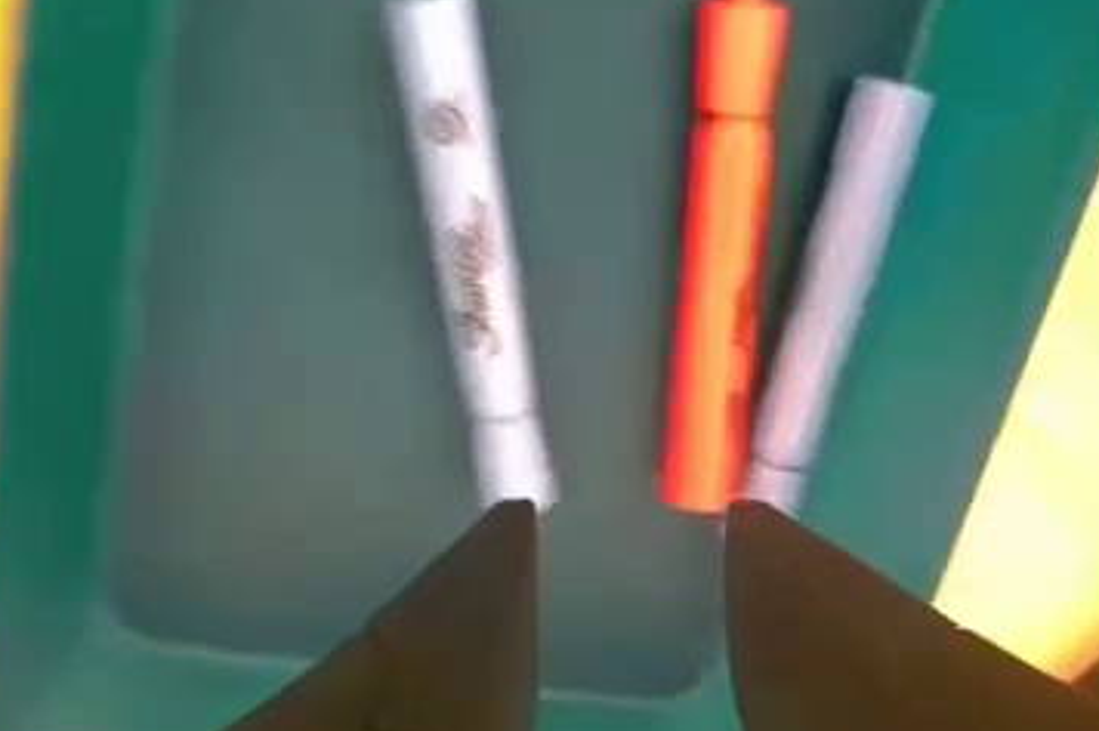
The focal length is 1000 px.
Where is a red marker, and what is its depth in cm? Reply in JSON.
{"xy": [742, 16], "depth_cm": 21.2}
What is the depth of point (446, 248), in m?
0.22
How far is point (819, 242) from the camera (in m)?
0.24
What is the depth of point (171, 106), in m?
0.22
